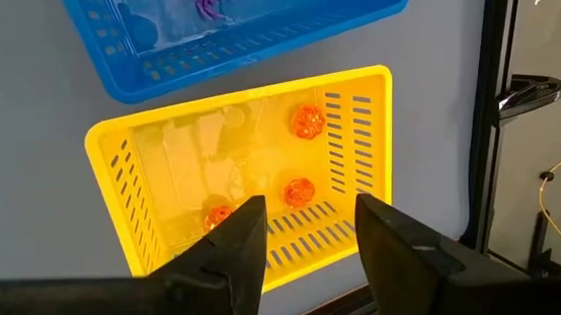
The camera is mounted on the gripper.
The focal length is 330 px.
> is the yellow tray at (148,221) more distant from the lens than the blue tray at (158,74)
yes
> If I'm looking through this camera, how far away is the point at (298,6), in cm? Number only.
20.2
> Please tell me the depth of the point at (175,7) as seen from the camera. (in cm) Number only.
17.4
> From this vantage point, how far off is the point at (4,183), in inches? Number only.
6.5
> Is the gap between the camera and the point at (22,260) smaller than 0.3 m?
yes
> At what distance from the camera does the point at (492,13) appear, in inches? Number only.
10.5
